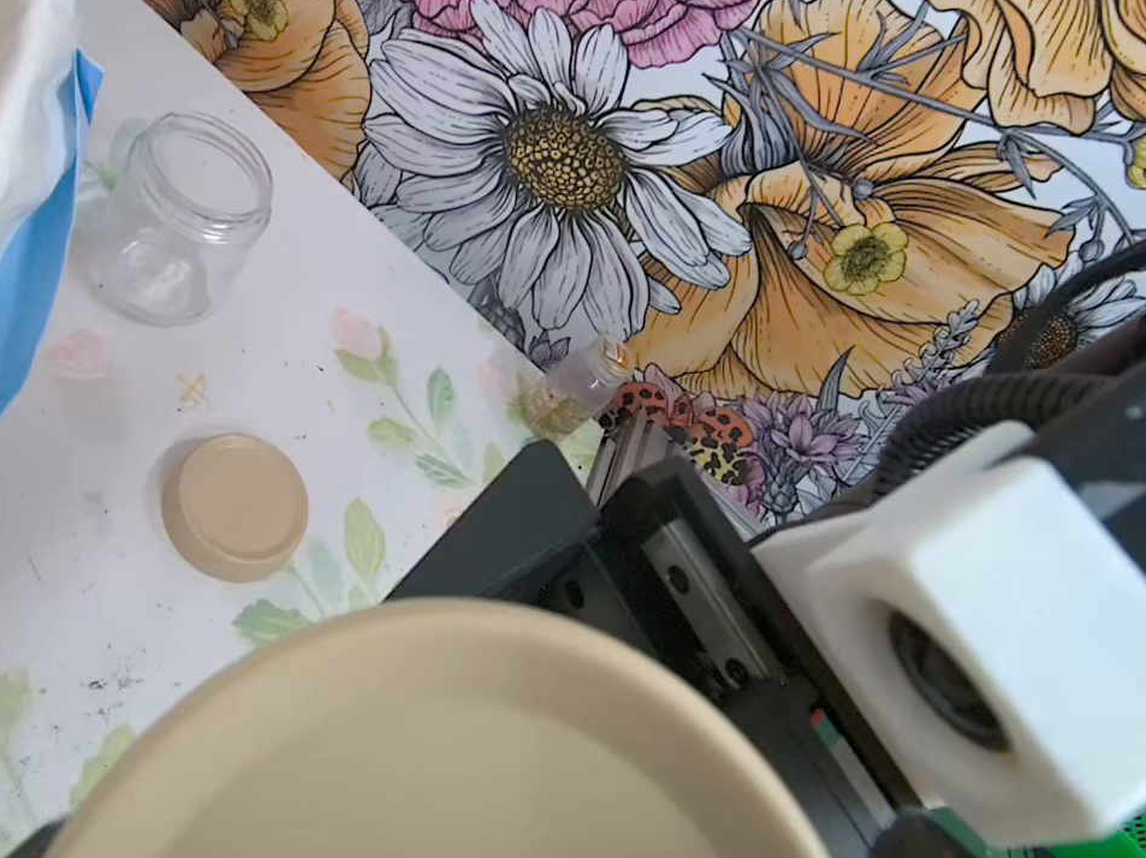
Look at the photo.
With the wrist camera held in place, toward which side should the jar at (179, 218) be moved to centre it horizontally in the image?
right

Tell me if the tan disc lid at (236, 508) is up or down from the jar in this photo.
down

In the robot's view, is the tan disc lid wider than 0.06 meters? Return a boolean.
True

